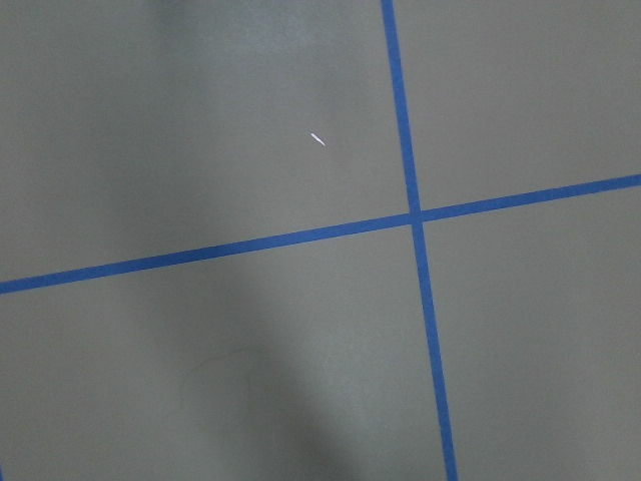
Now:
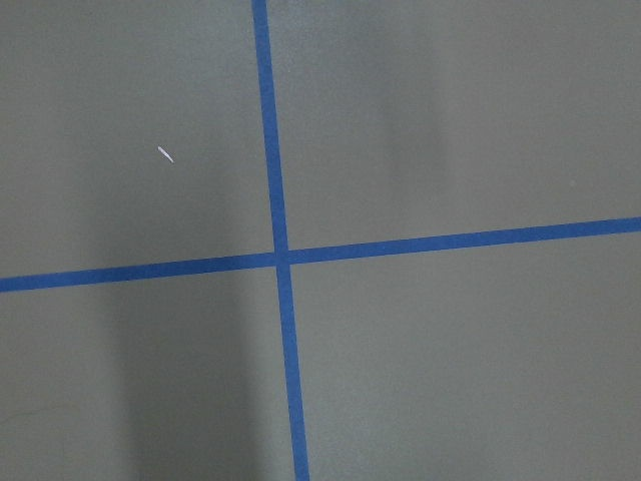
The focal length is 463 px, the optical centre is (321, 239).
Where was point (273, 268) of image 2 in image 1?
[409, 226]
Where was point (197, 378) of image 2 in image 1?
[354, 320]
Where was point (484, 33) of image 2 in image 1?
[572, 20]
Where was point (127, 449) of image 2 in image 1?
[301, 381]
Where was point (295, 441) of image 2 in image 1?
[435, 363]
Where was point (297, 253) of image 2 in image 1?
[428, 212]
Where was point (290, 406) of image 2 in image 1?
[429, 336]
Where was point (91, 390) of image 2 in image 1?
[268, 336]
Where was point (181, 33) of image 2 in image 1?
[322, 35]
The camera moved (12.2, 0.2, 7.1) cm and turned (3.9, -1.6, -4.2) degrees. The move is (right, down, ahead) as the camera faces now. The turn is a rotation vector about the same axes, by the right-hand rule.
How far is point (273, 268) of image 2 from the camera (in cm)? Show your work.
Same point in image 1: (409, 226)
Lens distortion: small
Corrected for the turn = (409, 226) rotated by (-3.9, 1.6, 4.2) degrees = (422, 265)
Shift in x = 422 − 273 = 149 px
Pixels from centre = 422 − 321 = 101 px
Depth = (focal length × move right − pixels from centre × move ahead) / shift = (463 × 12.2 − 101 × 7.1) / 149 = (5648.6 − 717.1) / 149 = 4931.5 / 149 = 33.1 cm
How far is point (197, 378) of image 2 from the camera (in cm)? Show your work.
Same point in image 1: (354, 320)
Lens distortion: small
Corrected for the turn = (354, 320) rotated by (-3.9, 1.6, 4.2) degrees = (360, 356)
Shift in x = 360 − 197 = 163 px
Pixels from centre = 360 − 321 = 39 px
Depth = (focal length × move right − pixels from centre × move ahead) / shift = (463 × 12.2 − 39 × 7.1) / 163 = (5648.6 − 276.9) / 163 = 5371.7 / 163 = 33.0 cm
